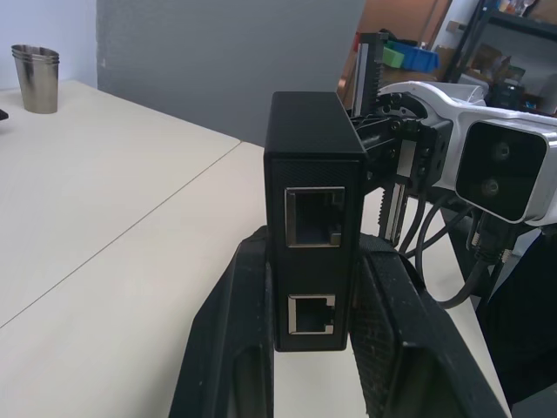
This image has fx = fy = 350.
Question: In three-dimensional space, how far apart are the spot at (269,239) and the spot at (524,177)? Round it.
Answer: Straight line: 12cm.

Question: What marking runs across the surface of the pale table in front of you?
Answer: A thin, dark, straight line runs diagonally across the tabletop.

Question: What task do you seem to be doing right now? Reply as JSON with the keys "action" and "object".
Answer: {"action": "holding between gripper fingers", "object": "black rectangular block with two metal-rimmed openings"}

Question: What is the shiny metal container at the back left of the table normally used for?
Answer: Holding drinks or small items

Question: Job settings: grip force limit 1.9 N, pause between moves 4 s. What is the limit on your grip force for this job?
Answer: 1.9 N

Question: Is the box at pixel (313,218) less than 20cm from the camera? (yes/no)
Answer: yes

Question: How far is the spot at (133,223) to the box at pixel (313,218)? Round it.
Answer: approx 34cm

